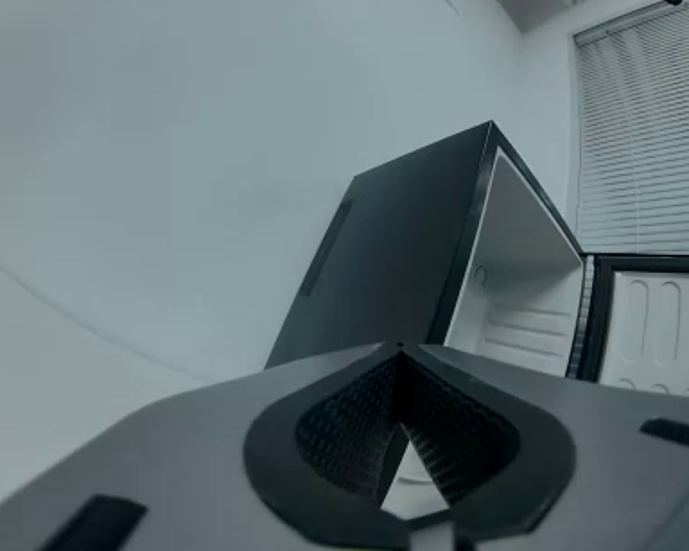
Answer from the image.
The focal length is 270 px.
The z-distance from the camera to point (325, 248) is 502mm.
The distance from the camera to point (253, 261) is 494mm.
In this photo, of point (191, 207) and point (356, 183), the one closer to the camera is point (191, 207).
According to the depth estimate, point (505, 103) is 794mm from the camera.
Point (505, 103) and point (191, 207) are 1103mm apart.
